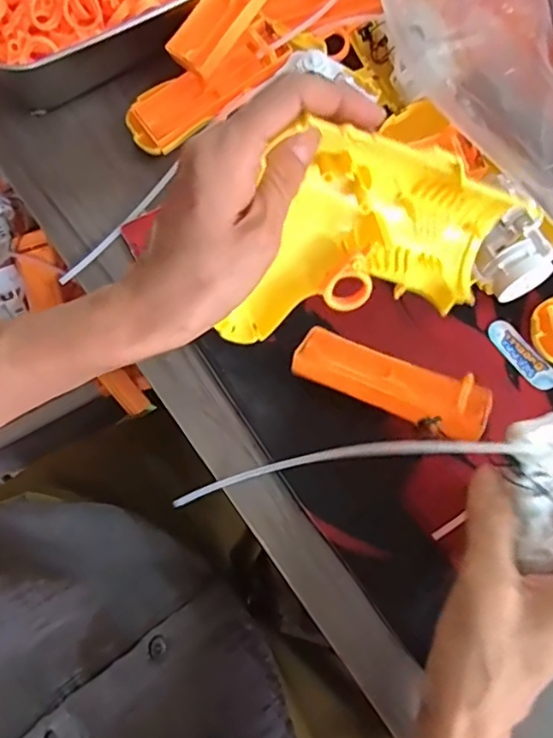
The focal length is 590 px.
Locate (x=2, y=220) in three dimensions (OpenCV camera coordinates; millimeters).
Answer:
(-263, -142, 564)

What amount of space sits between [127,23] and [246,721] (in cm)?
44.0

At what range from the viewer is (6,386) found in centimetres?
26.6

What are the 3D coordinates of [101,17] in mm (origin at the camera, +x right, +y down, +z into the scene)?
(-114, -227, 383)

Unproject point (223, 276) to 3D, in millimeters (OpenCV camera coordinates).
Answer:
(-22, -39, 247)

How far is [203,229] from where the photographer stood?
0.24m

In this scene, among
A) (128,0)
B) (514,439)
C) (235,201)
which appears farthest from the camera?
(128,0)

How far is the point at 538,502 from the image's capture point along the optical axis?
0.881 ft

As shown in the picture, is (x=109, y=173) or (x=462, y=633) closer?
(x=462, y=633)

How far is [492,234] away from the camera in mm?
354

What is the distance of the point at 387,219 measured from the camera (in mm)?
297

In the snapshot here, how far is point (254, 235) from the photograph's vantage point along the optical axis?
24.5 centimetres

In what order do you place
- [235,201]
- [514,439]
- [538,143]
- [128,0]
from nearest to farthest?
[235,201], [514,439], [538,143], [128,0]

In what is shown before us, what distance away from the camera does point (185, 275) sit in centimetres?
24.4

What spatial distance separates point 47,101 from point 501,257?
317mm

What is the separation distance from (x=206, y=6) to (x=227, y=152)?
0.705ft

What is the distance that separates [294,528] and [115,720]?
13.2 centimetres

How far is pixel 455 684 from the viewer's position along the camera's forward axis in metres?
0.25

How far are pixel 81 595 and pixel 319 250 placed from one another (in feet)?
0.74

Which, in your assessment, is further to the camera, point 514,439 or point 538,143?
point 538,143

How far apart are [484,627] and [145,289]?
0.653 ft

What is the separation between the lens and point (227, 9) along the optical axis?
382mm

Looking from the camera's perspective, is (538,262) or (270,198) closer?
(270,198)
